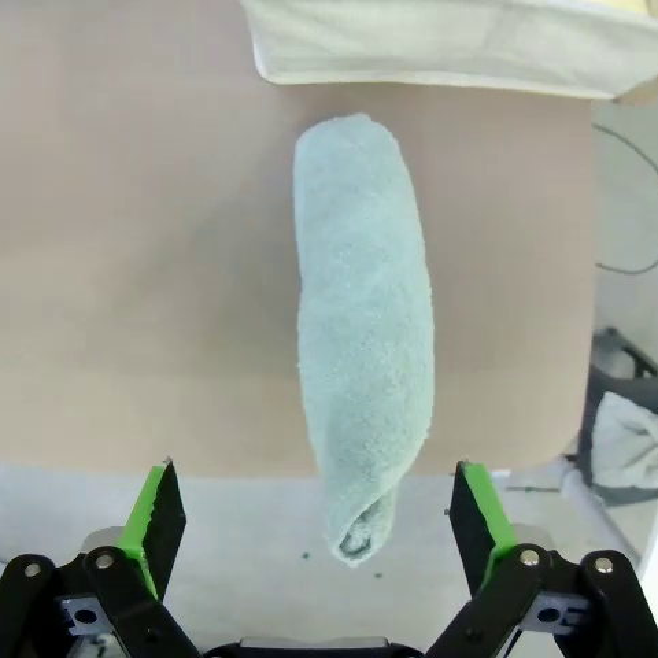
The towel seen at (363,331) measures 7 centimeters across.
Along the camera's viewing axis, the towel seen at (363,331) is 22 centimeters out.
